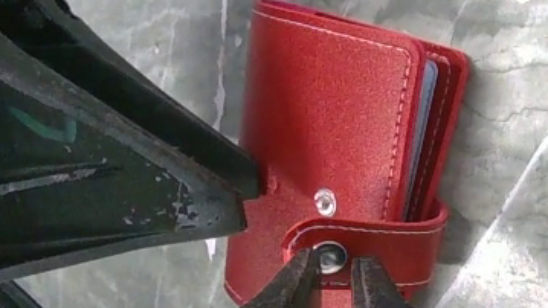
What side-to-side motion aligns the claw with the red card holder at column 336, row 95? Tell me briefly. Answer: 3 mm to the left.
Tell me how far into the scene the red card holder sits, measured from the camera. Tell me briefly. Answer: Maybe 163 mm.
